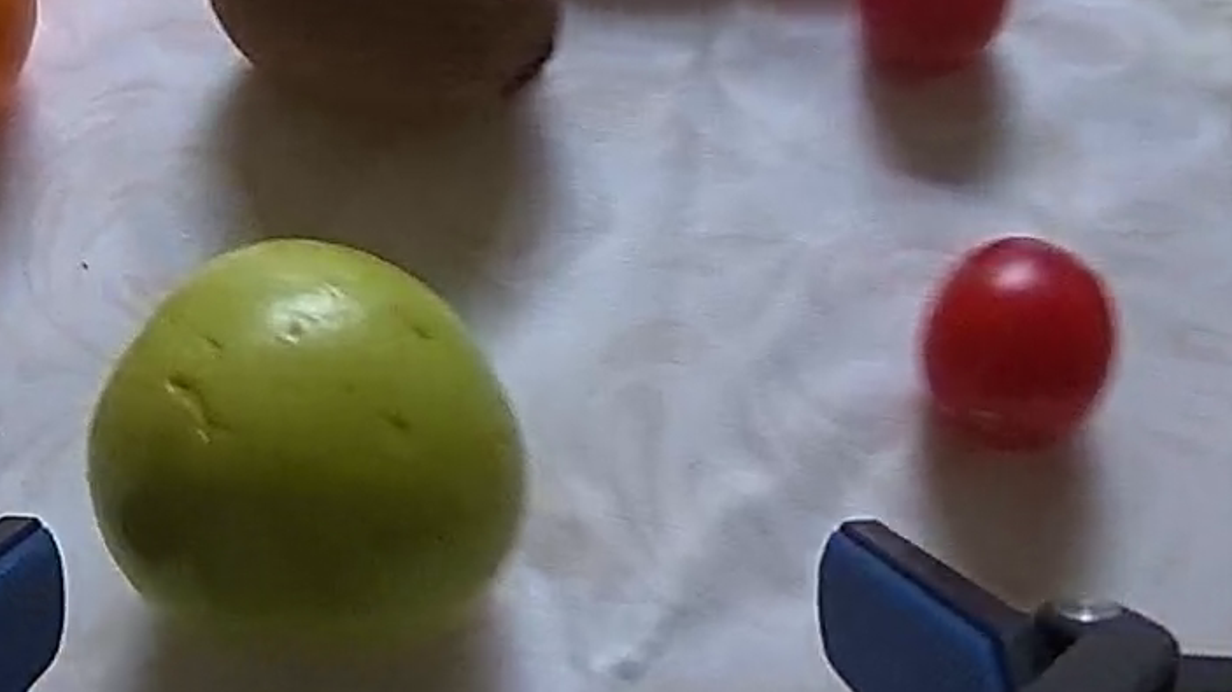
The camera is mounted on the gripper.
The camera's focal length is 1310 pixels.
### Does the green apple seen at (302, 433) have a width smaller than 3.7 cm?
A) No
B) Yes
A

### Which side of the image should the green apple move toward to become horizontally centred?
A) right
B) left
A

